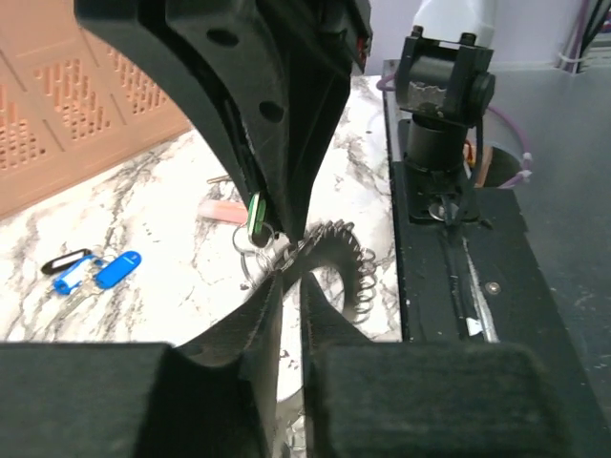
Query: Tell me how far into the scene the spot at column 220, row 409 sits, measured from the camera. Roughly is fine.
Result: 2 inches
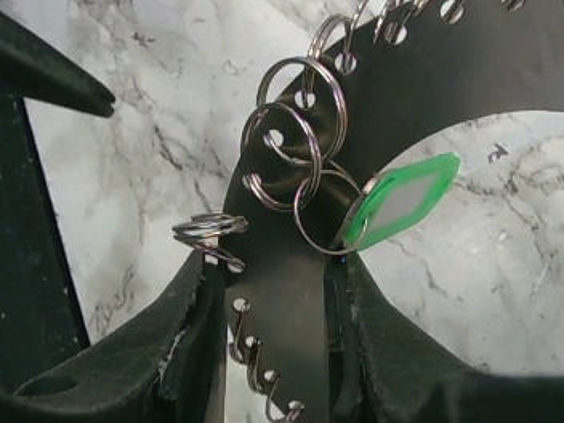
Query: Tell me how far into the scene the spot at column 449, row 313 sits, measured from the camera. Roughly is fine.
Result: 10 inches
